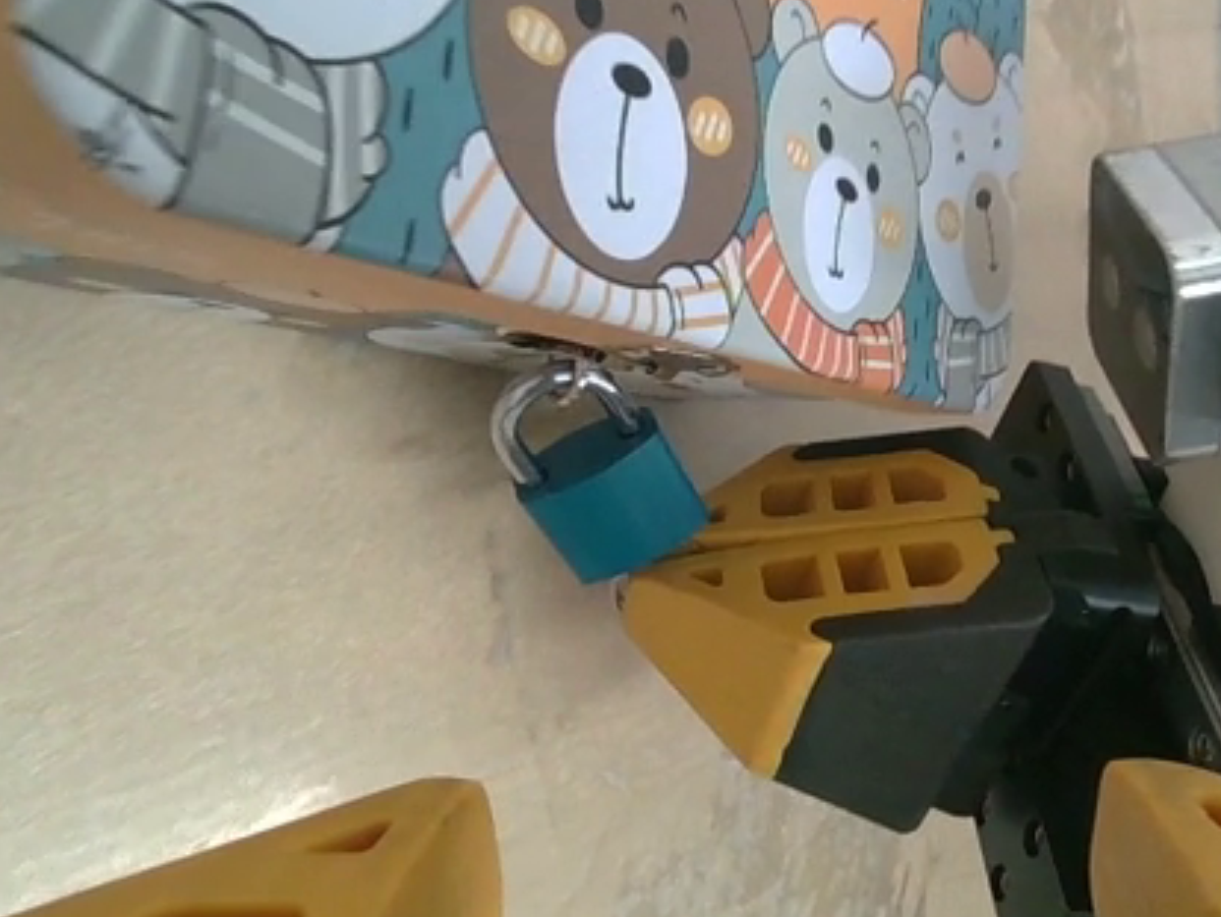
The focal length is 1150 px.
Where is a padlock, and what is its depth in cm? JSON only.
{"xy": [606, 493], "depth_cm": 17.9}
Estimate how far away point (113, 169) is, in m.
0.089
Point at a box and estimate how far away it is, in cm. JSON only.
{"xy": [488, 30], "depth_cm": 11.8}
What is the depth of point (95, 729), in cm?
15.5
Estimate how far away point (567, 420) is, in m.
0.208
